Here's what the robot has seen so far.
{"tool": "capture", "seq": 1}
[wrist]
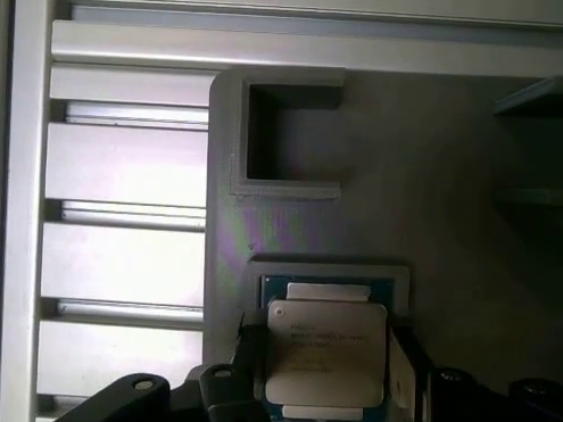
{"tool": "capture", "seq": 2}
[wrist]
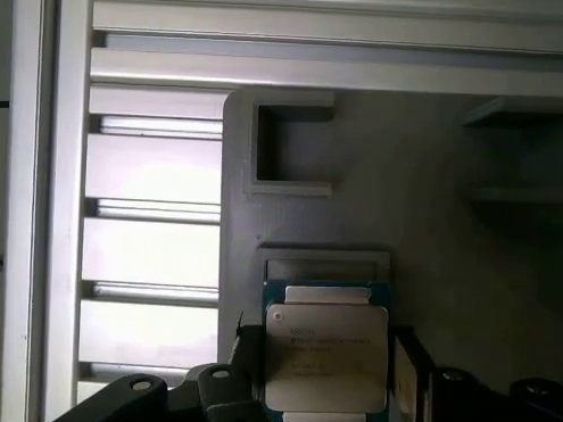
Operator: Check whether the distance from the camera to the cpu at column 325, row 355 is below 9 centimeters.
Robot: no
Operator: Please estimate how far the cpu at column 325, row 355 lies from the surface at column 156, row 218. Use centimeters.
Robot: 10.6 centimeters
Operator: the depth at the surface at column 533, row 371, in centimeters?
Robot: 20.4 centimeters
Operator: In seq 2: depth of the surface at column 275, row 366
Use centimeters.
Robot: 15.5 centimeters
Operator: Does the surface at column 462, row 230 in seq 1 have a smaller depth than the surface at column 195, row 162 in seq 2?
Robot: yes
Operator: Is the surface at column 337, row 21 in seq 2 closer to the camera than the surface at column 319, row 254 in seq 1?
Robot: no
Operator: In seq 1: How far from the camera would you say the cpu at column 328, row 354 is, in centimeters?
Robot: 15.7 centimeters
